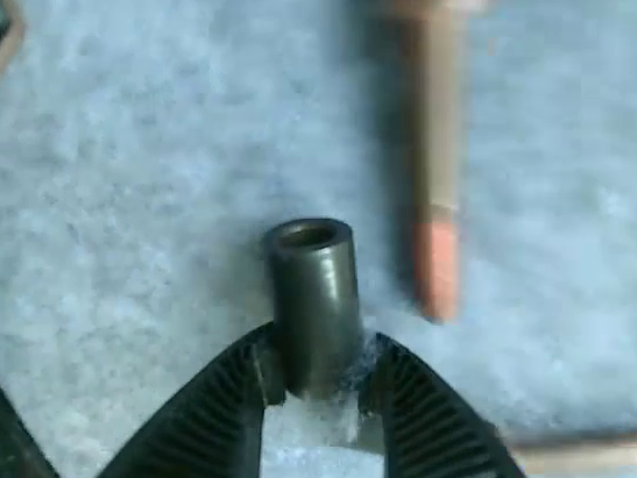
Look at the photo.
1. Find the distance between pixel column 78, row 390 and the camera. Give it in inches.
5.4 in
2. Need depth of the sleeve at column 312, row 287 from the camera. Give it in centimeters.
9.9 cm
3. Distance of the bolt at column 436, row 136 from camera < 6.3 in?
yes
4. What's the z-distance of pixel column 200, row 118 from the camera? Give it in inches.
4.1 in
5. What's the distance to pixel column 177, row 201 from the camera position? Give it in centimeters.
11.2 cm
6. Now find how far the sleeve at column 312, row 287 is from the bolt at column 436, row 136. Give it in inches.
1.4 in
